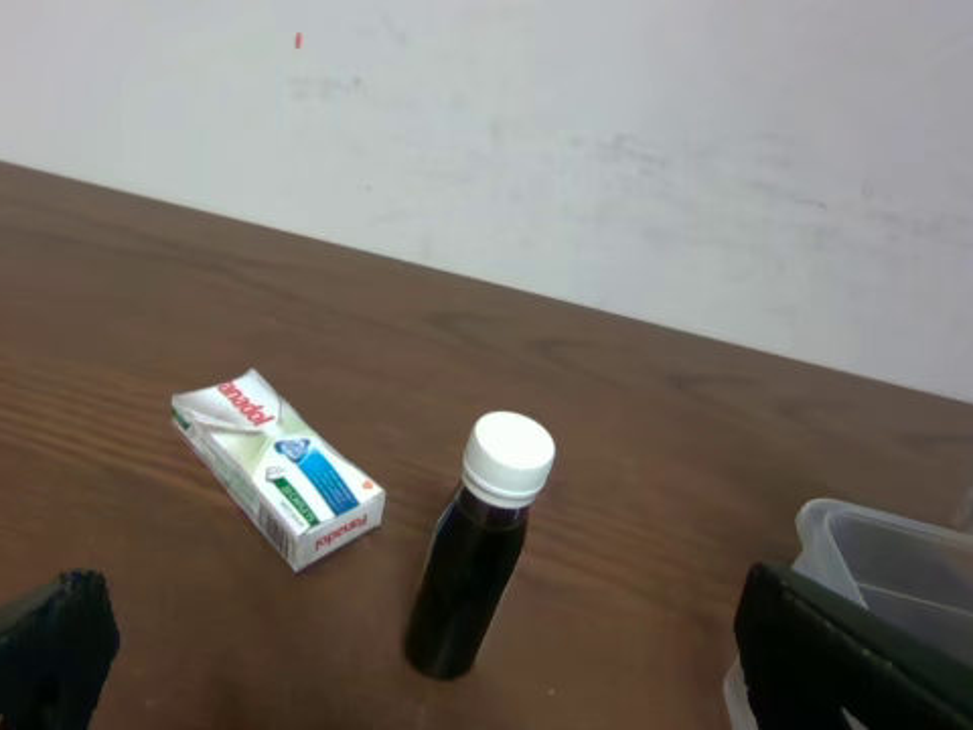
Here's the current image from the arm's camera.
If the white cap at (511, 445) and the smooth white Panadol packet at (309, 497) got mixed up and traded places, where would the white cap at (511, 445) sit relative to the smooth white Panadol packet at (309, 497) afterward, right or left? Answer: left
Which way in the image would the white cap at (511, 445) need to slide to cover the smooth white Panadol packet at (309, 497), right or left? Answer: left
